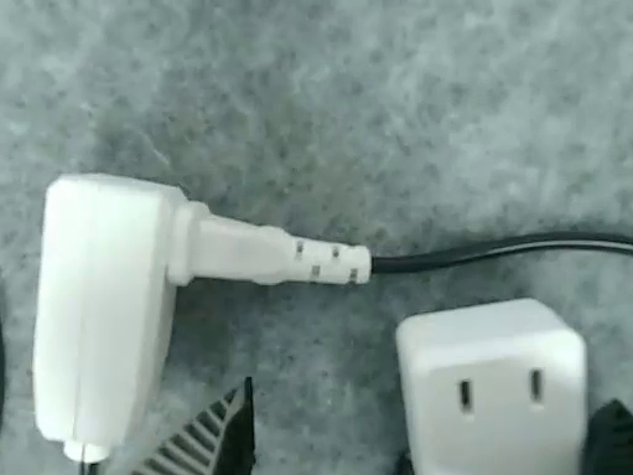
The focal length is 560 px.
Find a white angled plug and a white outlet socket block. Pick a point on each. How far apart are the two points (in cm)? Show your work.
White angled plug: at (124, 238), depth ≈ 10.5 cm
White outlet socket block: at (493, 372), depth ≈ 10.6 cm
Difference in the image plane ≈ 7.4 cm
Depth difference = 10.6 - 10.5 = 0.1 cm
Distance = √(difference in the image plane² + depth difference²) = √(7.4² + 0.1²) = 7.4 cm
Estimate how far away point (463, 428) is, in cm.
10.9
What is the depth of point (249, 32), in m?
0.119
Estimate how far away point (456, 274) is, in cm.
12.5
